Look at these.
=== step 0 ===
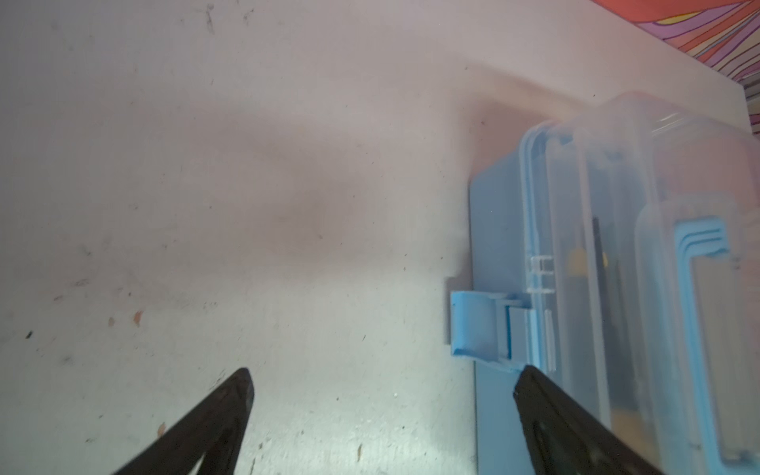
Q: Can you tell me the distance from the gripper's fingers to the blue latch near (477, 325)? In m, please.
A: I estimate 0.135 meters.
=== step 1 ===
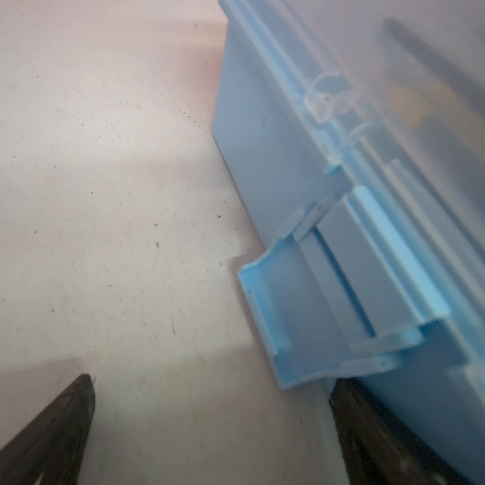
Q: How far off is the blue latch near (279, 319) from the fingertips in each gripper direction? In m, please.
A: Move 0.030 meters right, 0.007 meters up and 0.027 meters forward.
